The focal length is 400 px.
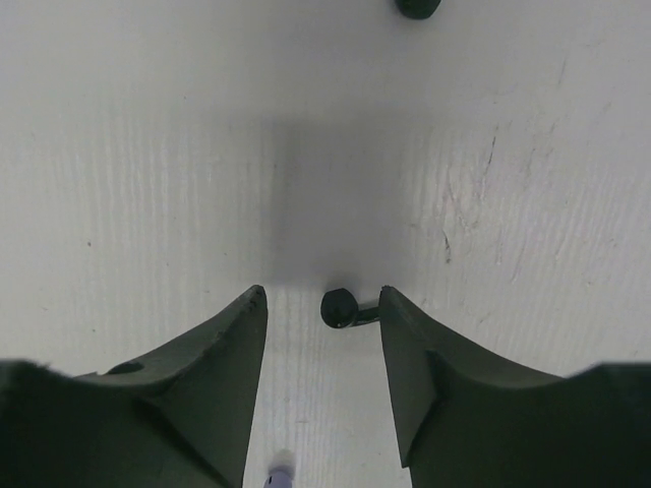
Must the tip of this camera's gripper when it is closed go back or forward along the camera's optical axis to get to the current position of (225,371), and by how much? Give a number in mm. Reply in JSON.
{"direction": "back", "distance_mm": 62}

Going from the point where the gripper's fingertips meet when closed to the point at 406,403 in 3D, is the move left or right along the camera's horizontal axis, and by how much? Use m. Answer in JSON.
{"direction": "right", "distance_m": 0.022}

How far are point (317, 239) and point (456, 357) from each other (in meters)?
0.09

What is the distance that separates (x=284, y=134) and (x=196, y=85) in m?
0.04

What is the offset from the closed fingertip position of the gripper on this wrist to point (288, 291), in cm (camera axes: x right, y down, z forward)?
(-1.5, 0.2, 2.2)

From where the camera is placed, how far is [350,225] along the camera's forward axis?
16.1 centimetres

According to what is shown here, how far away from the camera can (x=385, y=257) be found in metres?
0.16

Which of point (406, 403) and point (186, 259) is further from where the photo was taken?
point (186, 259)

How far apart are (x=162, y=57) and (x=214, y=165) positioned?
0.04 metres

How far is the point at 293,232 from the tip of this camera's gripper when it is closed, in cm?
3.0

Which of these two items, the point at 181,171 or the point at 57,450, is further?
the point at 181,171

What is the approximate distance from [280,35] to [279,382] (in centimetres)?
14.7

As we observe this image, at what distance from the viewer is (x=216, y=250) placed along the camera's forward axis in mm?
167

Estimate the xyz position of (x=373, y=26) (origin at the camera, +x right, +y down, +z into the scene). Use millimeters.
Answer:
(16, -77, 138)

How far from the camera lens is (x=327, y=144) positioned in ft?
0.50

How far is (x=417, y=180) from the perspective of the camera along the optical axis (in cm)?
15.4

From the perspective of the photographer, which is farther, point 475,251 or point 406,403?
point 475,251

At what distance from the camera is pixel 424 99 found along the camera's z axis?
0.14 metres

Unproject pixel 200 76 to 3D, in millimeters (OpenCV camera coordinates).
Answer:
(-47, -63, 146)

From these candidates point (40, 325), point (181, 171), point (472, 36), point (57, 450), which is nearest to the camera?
point (57, 450)

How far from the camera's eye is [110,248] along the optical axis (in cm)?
16.9

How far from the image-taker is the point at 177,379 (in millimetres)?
64

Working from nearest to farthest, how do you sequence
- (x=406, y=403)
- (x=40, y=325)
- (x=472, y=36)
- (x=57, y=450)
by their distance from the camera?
(x=57, y=450) < (x=406, y=403) < (x=472, y=36) < (x=40, y=325)

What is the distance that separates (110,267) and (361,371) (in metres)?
0.12

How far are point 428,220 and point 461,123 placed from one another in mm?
38

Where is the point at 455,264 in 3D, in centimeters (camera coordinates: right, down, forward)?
(5.3, 0.7, 16.3)

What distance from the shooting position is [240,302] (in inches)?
4.83
